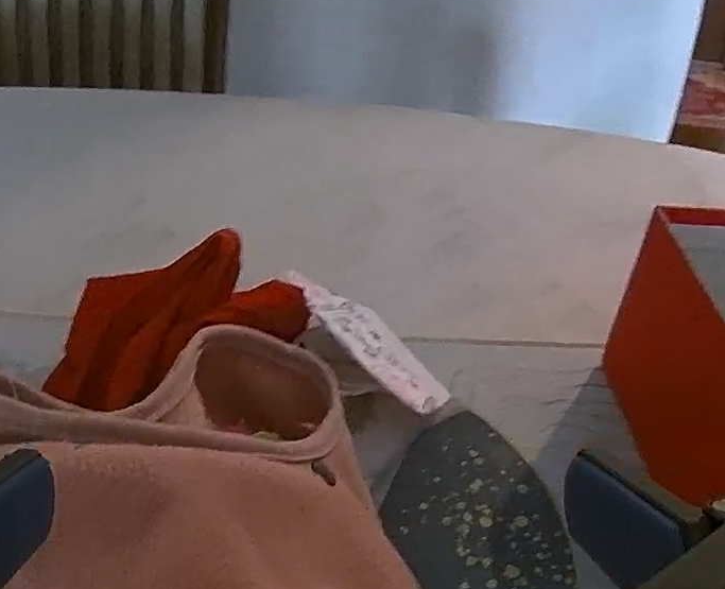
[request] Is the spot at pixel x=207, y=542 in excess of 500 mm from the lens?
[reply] no
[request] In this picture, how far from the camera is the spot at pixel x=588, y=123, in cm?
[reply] 143.9 cm
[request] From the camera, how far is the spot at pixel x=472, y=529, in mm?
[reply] 352 mm
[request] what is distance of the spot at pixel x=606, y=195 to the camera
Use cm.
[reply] 60.3 cm
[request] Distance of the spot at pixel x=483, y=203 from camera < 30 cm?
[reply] no
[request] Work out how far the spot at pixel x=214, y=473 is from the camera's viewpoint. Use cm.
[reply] 23.7 cm
